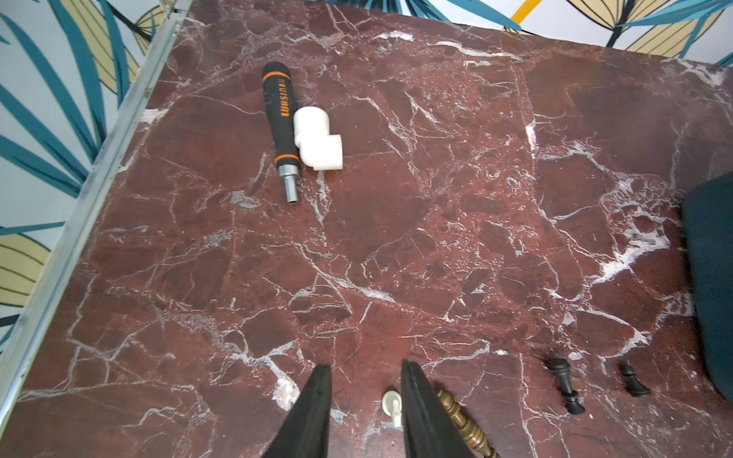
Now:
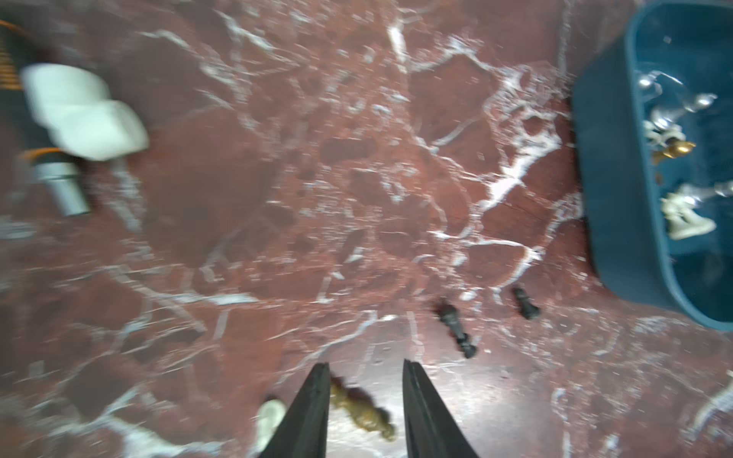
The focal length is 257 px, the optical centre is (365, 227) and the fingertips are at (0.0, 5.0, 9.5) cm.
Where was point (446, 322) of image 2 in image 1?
[553, 372]
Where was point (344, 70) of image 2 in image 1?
[487, 147]
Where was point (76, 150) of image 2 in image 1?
[307, 160]
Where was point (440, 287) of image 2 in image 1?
[549, 340]
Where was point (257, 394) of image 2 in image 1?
[382, 382]
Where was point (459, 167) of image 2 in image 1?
[574, 242]
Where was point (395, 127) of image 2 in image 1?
[522, 197]
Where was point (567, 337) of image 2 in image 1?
[676, 432]
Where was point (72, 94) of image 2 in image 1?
[319, 126]
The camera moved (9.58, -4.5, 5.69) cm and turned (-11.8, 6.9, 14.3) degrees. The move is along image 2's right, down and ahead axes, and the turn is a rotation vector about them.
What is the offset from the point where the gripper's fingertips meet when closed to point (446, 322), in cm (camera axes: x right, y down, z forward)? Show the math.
In image 1: (553, 372)
Lens distortion: small
Corrected for the turn = (553, 372) rotated by (11.8, -6.9, -14.3) degrees = (518, 262)
Shift in x = 518 - 446 = 72 px
Pixels from centre = 518 - 365 = 153 px
Depth = (focal length * move right - pixels from centre * move ahead) / shift = (257 * 9.58 - 153 * 5.69) / 72 = (2462.06 - 870.57) / 72 = 1591.49 / 72 = 22.1 cm
Right of the camera: about 6.9 cm
Down from the camera: about 7.7 cm
Offset = (right, down, depth) - fingertips = (6.9, 7.7, 22.1) - (0.0, 5.0, 9.5) = (6.9, 2.7, 12.6) cm
Between the fingers? no
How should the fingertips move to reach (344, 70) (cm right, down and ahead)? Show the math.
In image 1: (487, 147)
Lens distortion: small
Corrected for the turn = (487, 147) rotated by (11.8, -6.9, -14.3) degrees = (430, 63)
Shift in x = 430 - 344 = 86 px
Pixels from centre = 430 - 365 = 65 px
Depth = (focal length * move right - pixels from centre * move ahead) / shift = (257 * 9.58 - 65 * 5.69) / 86 = (2462.06 - 369.85) / 86 = 2092.21 / 86 = 24.3 cm
Right of the camera: about -2.0 cm
Down from the camera: about -13.9 cm
Offset = (right, down, depth) - fingertips = (-2.0, -13.9, 24.3) - (0.0, 5.0, 9.5) = (-2.0, -18.9, 14.8) cm
Between the fingers? no
